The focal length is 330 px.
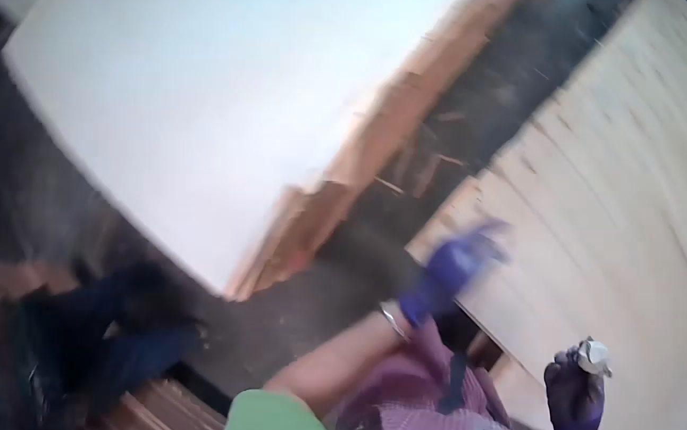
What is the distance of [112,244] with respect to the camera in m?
1.342

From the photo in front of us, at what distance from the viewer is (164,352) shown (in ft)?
3.882

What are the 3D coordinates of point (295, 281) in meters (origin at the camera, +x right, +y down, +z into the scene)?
(-0.202, 0.272, 1.337)

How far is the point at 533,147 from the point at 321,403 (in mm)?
799

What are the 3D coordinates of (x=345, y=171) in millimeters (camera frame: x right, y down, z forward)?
(2, -50, 372)

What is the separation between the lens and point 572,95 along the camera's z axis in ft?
2.547

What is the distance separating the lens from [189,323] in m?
1.288

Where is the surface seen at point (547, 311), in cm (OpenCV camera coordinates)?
(52.1, 24.2, 69.5)

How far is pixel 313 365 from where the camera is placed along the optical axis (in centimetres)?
36.5

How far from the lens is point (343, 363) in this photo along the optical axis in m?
0.361

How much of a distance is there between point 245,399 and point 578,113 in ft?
3.457

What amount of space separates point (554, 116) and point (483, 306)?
1.927 ft

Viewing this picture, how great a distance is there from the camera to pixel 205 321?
129.0cm

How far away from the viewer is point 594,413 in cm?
26.2

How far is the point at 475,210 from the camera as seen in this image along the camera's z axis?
75.5 centimetres
